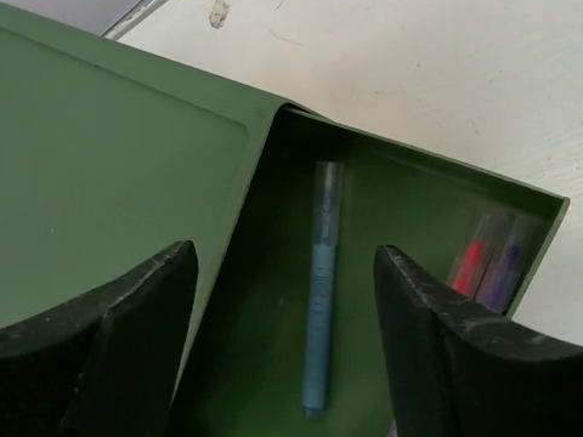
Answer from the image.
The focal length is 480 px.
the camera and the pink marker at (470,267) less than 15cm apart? No.
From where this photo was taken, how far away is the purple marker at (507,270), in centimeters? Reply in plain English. The purple marker at (507,270) sits 18cm from the camera.
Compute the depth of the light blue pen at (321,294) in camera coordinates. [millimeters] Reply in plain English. Seen from the camera, the light blue pen at (321,294) lies at a depth of 228mm.
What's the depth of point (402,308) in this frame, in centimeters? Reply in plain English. In this image, the depth of point (402,308) is roughly 11cm.
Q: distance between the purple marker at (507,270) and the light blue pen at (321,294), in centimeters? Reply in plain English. The purple marker at (507,270) and the light blue pen at (321,294) sit about 8cm from each other.
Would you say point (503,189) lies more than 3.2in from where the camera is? Yes.
